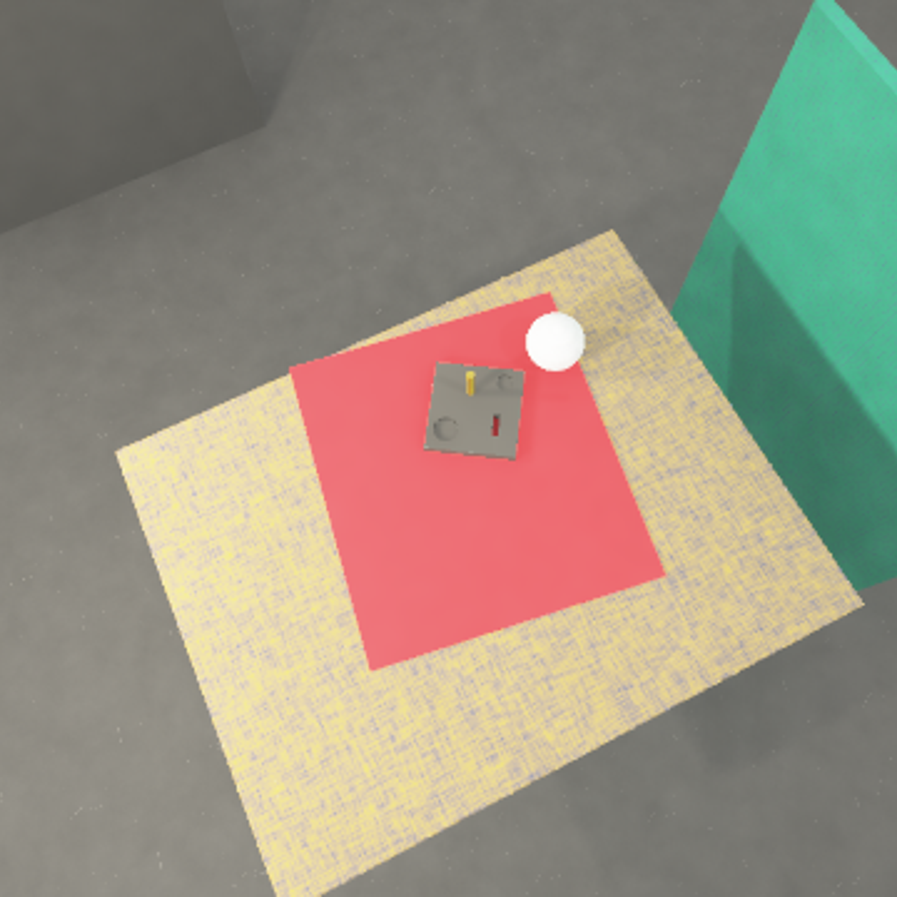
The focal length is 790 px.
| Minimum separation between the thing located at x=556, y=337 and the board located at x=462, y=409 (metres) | 0.016 |
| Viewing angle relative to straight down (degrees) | 20 |
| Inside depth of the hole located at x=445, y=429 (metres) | 0.006 |
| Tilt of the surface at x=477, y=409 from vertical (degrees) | 90 |
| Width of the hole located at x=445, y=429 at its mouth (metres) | 0.032 |
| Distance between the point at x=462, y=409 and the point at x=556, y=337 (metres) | 0.149 |
